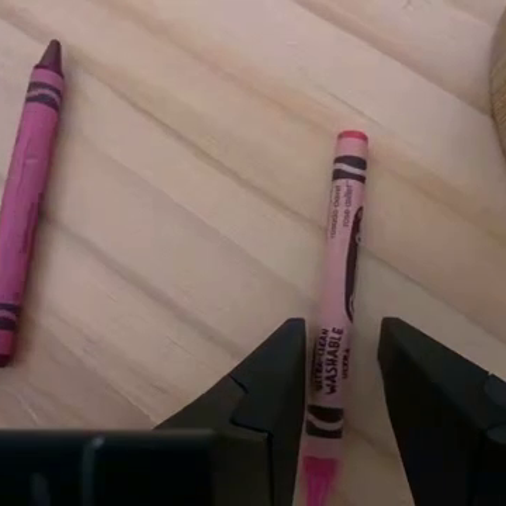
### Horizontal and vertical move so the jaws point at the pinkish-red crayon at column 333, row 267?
Left: 0.2 inches, then up: 0.7 inches.

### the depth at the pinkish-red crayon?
Approximately 4.1 inches.

